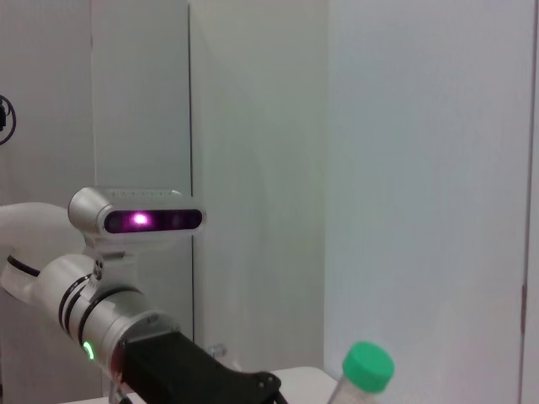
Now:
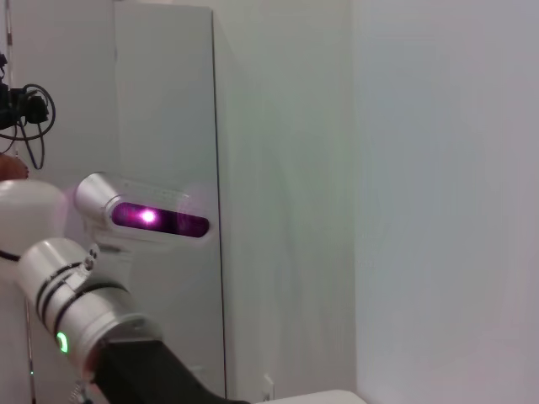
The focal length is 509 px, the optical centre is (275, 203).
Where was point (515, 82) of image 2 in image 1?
[470, 82]
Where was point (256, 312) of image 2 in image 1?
[226, 301]
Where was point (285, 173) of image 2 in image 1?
[258, 166]
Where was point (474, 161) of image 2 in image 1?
[433, 153]
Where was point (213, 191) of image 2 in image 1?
[186, 182]
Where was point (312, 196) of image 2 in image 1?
[284, 188]
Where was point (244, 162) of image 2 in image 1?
[218, 154]
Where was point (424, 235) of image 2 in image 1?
[387, 220]
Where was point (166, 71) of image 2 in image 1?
[142, 61]
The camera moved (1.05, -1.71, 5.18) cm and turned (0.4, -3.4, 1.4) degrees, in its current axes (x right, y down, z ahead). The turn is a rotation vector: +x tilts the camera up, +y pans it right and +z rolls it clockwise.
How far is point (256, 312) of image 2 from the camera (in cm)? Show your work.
Same point in image 1: (226, 301)
Lens distortion: small
Without the rotation = (226, 301) rotated by (-0.4, 3.4, -1.4) degrees = (259, 305)
Disparity in y = 305 - 312 = -7 px, too small to triangulate
Depth: about 182.4 cm
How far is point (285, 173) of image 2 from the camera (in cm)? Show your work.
Same point in image 1: (258, 166)
Lens distortion: small
Without the rotation = (258, 166) rotated by (-0.4, 3.4, -1.4) degrees = (287, 170)
Disparity in y = 170 - 173 = -3 px, too small to triangulate
Depth: about 152.3 cm
